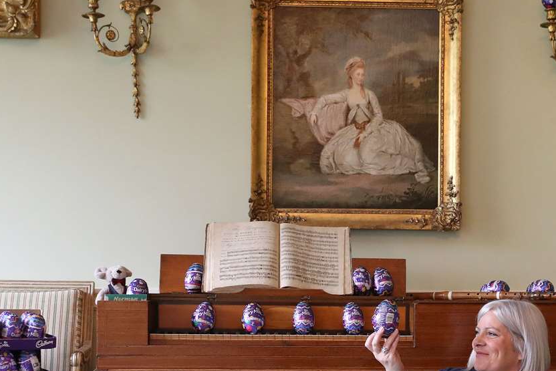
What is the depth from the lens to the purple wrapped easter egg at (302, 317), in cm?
366.8
